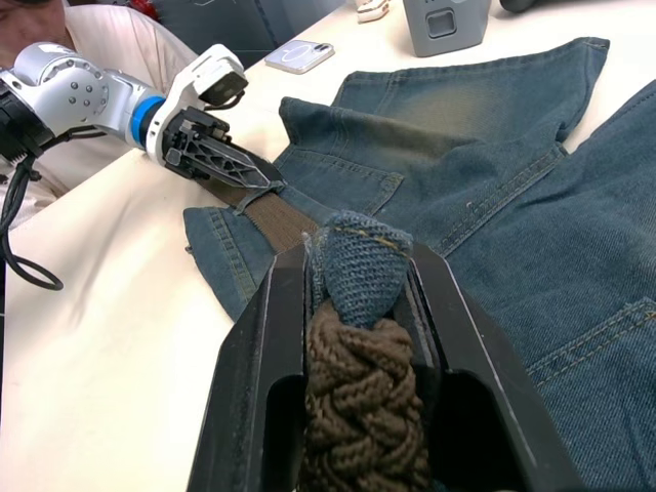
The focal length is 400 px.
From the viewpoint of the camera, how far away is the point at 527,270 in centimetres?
21.1

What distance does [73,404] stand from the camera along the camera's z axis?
30.0 centimetres

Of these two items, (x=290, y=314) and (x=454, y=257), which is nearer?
(x=290, y=314)

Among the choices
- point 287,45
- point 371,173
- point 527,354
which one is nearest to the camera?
point 527,354

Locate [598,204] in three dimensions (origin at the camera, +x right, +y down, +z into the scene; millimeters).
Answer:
(153, -20, 222)

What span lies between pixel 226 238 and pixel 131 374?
0.411ft

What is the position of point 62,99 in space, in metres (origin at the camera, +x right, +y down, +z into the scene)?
(-0.219, -0.118, 0.337)

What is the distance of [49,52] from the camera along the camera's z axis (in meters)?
0.335

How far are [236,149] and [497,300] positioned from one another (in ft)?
0.850

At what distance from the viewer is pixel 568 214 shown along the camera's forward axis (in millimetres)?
223

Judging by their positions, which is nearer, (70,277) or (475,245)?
(475,245)

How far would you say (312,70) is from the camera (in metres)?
0.615

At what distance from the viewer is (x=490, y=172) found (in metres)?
0.279

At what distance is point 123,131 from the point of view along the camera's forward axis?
0.380 meters

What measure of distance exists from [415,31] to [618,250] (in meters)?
0.383

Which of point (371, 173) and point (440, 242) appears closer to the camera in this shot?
point (440, 242)

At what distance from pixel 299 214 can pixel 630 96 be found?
0.875 ft

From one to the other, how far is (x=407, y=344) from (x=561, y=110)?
12.46 inches

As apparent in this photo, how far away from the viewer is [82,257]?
45.6cm

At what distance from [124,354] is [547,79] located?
41.8cm

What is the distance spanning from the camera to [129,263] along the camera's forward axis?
0.408 m

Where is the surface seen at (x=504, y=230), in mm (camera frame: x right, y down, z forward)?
(107, -6, 238)

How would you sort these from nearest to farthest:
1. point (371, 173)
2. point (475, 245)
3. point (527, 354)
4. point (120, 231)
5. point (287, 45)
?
point (527, 354), point (475, 245), point (371, 173), point (120, 231), point (287, 45)
